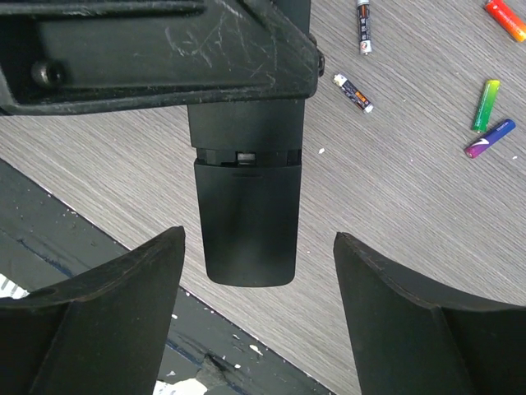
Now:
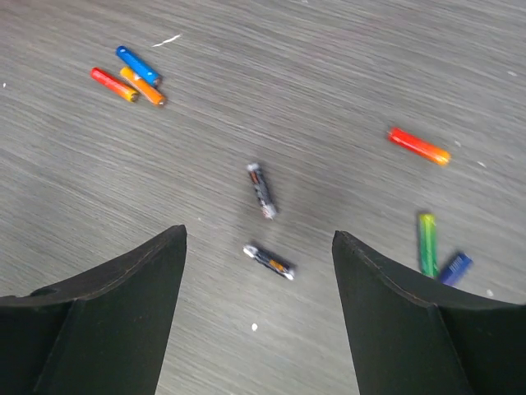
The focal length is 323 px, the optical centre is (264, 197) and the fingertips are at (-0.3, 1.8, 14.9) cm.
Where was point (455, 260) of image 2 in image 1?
[503, 124]
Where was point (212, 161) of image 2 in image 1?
out of view
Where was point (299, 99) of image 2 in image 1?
out of view
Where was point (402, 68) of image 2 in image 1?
out of view
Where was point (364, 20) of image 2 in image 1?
out of view
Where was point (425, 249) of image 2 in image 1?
[482, 110]
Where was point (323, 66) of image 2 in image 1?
out of view
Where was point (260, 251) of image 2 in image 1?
[348, 81]
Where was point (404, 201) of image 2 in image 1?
[478, 68]
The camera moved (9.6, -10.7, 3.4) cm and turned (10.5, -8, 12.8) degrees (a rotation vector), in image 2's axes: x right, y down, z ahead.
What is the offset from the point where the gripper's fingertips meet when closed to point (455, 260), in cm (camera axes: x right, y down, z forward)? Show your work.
Same point in image 1: (503, 124)
Lens distortion: small
Corrected for the turn = (503, 124) rotated by (-10.5, 8, -12.8) degrees = (550, 119)
Parallax in y = 119 - 260 = -141 px
Pixels from centre = 119 - 197 = -78 px
Depth = (focal length * move down - pixels from centre * move ahead) / parallax = (323 * (-10.7) - (-78) * 3.4) / (-141) = (-3456.1 - (-265.2)) / (-141) = -3190.9 / (-141) = 22.6 cm
Right of the camera ≈ 13.5 cm
Down from the camera ≈ 4.5 cm
Offset = (right, down, depth) - fingertips = (13.5, 4.5, 22.6) - (-0.3, 1.8, 14.9) = (13.8, 2.7, 7.7) cm
Would the fingertips close on that exact spot? no
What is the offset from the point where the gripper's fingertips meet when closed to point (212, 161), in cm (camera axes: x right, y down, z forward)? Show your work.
Same point in image 1: out of view, so can't triangulate
Depth ≈ 25.5 cm
Right of the camera = (x - centre x) * depth / focal length = (212 - 264) * 25.5 / 323 = -4.1 cm
Down from the camera = (y - centre y) * depth / focal length = (161 - 197) * 25.5 / 323 = -2.8 cm
Offset = (right, down, depth) - fingertips = (-4.1, -2.8, 25.5) - (-0.3, 1.8, 14.9) = (-3.8, -4.6, 10.6) cm
Would the fingertips close on that exact spot? no
